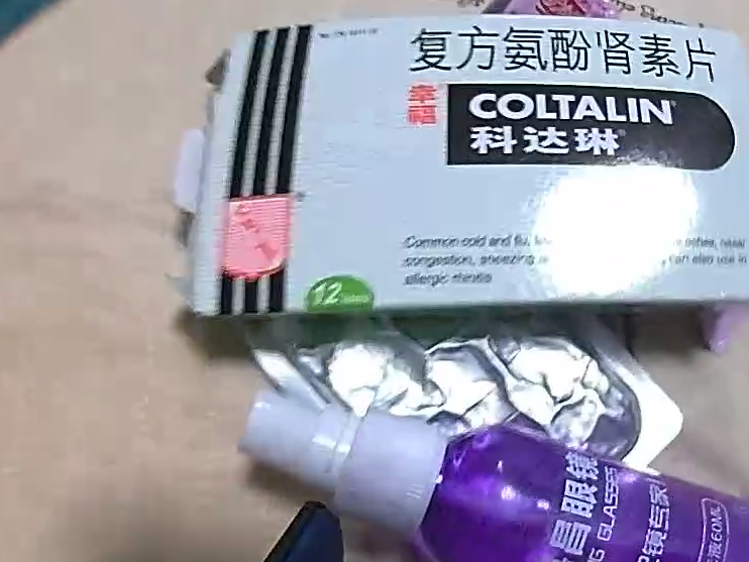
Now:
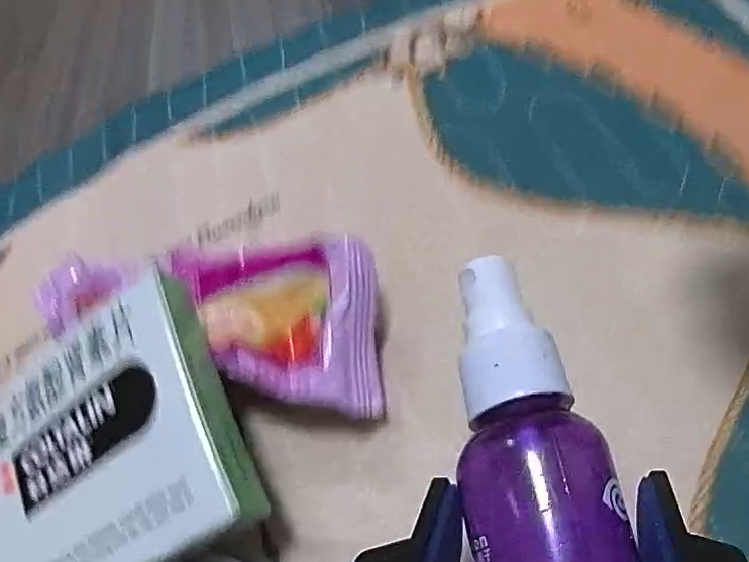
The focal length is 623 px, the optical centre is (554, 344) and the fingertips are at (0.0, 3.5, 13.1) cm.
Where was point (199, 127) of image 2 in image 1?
out of view
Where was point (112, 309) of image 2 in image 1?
[683, 34]
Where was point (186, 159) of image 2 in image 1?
out of view
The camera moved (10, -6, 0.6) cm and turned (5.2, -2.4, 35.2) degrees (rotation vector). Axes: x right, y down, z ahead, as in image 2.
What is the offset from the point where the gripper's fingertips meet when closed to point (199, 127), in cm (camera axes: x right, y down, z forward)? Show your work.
Same point in image 1: out of view, so can't triangulate
Depth by eye ≈ 21.9 cm
Right of the camera ≈ -14.9 cm
Down from the camera ≈ -9.1 cm
Offset = (right, down, depth) - fingertips = (-14.9, -9.1, 21.9) - (0.0, 3.5, 13.1) = (-14.9, -12.6, 8.8) cm
If I closed now, would that point be between the fingertips? no
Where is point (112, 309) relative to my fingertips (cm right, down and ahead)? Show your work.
Same point in image 1: (683, 34)
Lens distortion: too large to triangulate
Depth by eye ≈ 13.8 cm
Right of the camera ≈ -12.0 cm
Down from the camera ≈ -0.9 cm
Offset = (right, down, depth) - fingertips = (-12.0, -0.9, 13.8) - (0.0, 3.5, 13.1) = (-12.0, -4.4, 0.7) cm
If I closed now, would that point be between the fingertips? no
